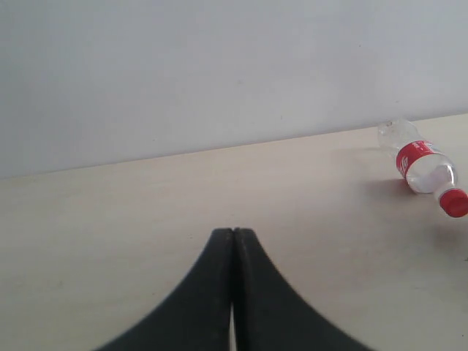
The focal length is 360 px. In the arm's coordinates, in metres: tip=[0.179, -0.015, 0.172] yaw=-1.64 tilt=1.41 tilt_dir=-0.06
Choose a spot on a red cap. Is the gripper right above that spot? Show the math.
Red cap: at (454, 200)
Going straight down, the gripper lands: below the picture
Error right in the picture ≈ 0.228 m
Error up in the picture ≈ 0.236 m
Picture right, in the arm's axes = (cos(yaw), sin(yaw)) = (cos(-1.64), sin(-1.64)) = (-0.069, -0.998)
Picture up, in the arm's axes = (-sin(yaw), cos(yaw)) = (0.998, -0.069)
Move = error right * picture right + error up * picture up = 0.228 * (-0.069, -0.998) + 0.236 * (0.998, -0.069) = (0.220, -0.244) m
Target = tip + move = (0.179, -0.015) + (0.220, -0.244) = (0.399, -0.259) m
Distance to move = sqrt(0.220^2 + (-0.244)^2) = 0.329 m
Lined up (within 0.02 m)? 0.329 >= 0.02, so no
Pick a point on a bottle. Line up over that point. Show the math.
Bottle: at (429, 172)
Going straight down, the gripper lands: below the picture
Error right in the picture ≈ 0.242 m
Error up in the picture ≈ 0.317 m
Picture right, in the arm's axes = (cos(yaw), sin(yaw)) = (cos(-1.64), sin(-1.64)) = (-0.069, -0.998)
Picture up, in the arm's axes = (-sin(yaw), cos(yaw)) = (0.998, -0.069)
Move = error right * picture right + error up * picture up = 0.242 * (-0.069, -0.998) + 0.317 * (0.998, -0.069) = (0.300, -0.263) m
Target = tip + move = (0.179, -0.015) + (0.300, -0.263) = (0.479, -0.278) m
Distance to move = sqrt(0.300^2 + (-0.263)^2) = 0.399 m
Lined up to begin with (within 0.02 m)? 0.399 >= 0.02, so no
